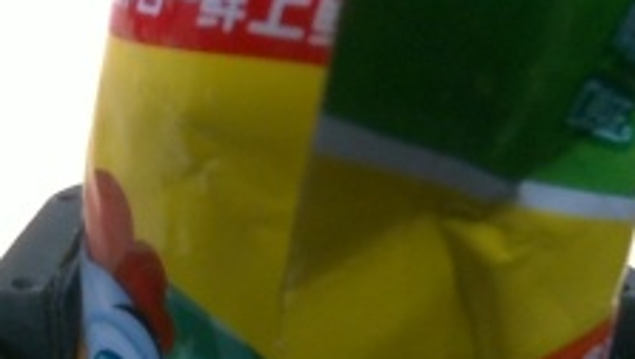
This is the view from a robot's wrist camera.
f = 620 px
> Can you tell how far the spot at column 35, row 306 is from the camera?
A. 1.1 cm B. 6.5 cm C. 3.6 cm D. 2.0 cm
B
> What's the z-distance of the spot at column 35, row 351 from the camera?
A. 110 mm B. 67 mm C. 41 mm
B
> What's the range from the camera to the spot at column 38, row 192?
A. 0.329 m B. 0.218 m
B
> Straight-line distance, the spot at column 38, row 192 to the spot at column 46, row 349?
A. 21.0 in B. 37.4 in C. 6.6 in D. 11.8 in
C
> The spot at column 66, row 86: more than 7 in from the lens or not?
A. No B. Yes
B
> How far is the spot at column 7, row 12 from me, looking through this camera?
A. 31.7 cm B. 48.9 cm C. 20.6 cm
A
